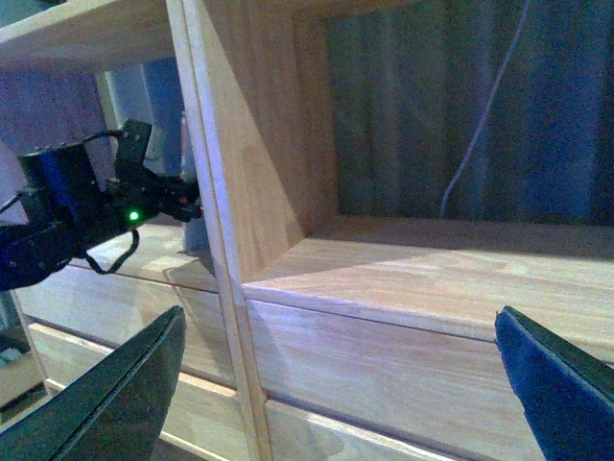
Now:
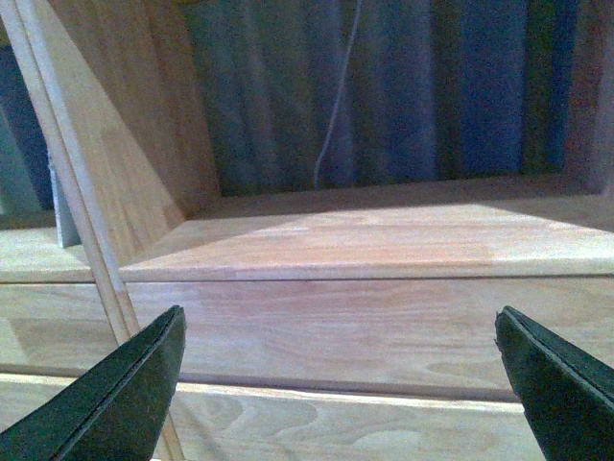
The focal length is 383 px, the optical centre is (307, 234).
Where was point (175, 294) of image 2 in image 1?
[292, 319]
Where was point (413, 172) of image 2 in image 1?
[559, 209]
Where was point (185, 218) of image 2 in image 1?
[304, 236]
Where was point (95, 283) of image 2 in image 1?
[218, 294]
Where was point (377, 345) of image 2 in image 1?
[514, 420]
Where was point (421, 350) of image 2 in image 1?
hidden
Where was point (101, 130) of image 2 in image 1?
[242, 148]
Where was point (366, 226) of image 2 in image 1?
[508, 274]
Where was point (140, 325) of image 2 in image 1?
[254, 341]
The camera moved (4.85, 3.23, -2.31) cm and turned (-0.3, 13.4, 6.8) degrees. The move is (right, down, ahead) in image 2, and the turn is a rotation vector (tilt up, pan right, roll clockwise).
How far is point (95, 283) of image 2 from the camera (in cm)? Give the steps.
Same point in image 1: (218, 294)
Lens distortion: small
Corrected for the turn = (218, 294) rotated by (0.3, -13.4, -6.8) degrees = (125, 314)
Shift in y = 314 - 283 = 31 px
Pixels from centre = 314 - 234 = 80 px
Depth = (focal length × move down - pixels from centre × move ahead) / shift = (383 × 3.23 - 80 × (-2.31)) / 31 = (1237.09 - (-184.8)) / 31 = 1421.89 / 31 = 45.9 cm
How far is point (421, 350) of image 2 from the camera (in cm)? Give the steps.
Same point in image 1: hidden, so can't triangulate
Estimated depth ≈ 40.4 cm
